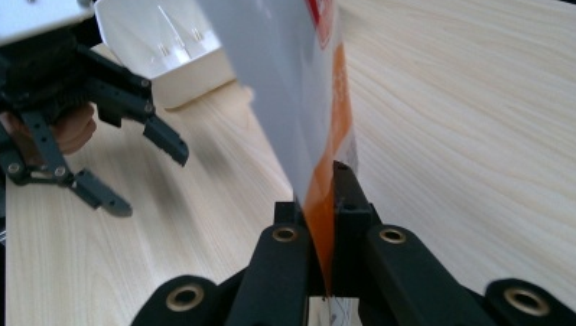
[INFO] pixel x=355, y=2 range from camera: 0.43 m
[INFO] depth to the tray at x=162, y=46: 0.42 m
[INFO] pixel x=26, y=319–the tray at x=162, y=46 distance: 0.33 m
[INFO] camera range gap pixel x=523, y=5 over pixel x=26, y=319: 0.11 m
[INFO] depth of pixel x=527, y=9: 0.34 m
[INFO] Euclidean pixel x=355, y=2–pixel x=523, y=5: 0.19 m
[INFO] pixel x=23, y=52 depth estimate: 0.19 m
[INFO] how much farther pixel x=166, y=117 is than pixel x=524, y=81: 0.07 m
